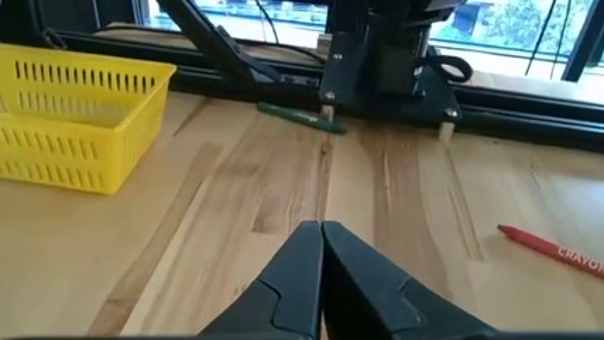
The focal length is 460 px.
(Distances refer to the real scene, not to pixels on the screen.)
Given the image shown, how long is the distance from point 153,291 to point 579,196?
0.315 metres

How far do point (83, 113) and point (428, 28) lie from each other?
0.981ft

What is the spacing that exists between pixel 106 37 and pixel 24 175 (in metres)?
0.292

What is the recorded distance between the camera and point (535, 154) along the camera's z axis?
40.8 centimetres

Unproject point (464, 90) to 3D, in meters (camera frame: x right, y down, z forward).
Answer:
(0.159, -0.078, 0.454)

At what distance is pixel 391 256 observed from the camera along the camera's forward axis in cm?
27.9

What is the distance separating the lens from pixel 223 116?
1.339 ft

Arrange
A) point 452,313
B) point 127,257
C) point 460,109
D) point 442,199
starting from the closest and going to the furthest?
point 452,313, point 127,257, point 442,199, point 460,109

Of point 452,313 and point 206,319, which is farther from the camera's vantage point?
point 206,319

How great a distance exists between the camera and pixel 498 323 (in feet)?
0.803

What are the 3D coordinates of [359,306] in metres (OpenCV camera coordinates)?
(0.009, 0.021, 0.071)

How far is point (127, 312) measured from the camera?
223 millimetres

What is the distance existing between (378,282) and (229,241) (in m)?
0.209

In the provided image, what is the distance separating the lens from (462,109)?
427 mm

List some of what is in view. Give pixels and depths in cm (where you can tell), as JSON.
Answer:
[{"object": "yellow bin", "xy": [40, 113]}, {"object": "red crayon", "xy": [576, 257], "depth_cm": 29.0}]

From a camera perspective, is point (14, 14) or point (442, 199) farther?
point (14, 14)

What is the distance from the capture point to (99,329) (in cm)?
21.4

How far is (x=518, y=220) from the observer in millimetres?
324
